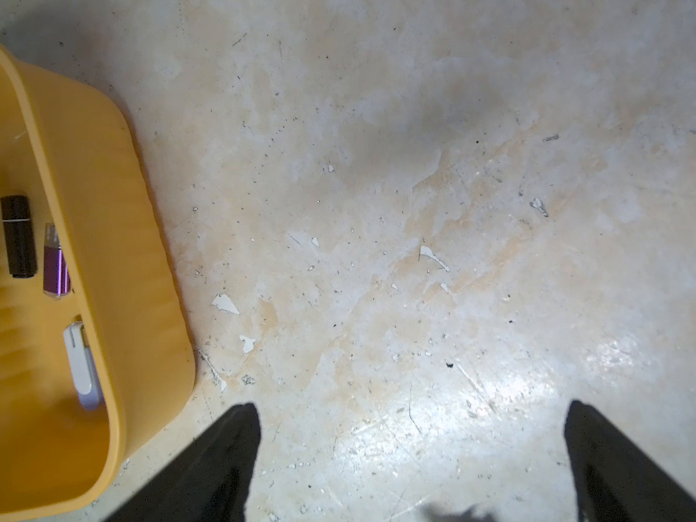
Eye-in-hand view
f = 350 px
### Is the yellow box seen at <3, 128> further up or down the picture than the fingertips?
up

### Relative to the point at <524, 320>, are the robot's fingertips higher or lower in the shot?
lower

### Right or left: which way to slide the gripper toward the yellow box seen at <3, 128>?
left

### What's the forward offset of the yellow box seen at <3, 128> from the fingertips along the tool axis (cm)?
19.3

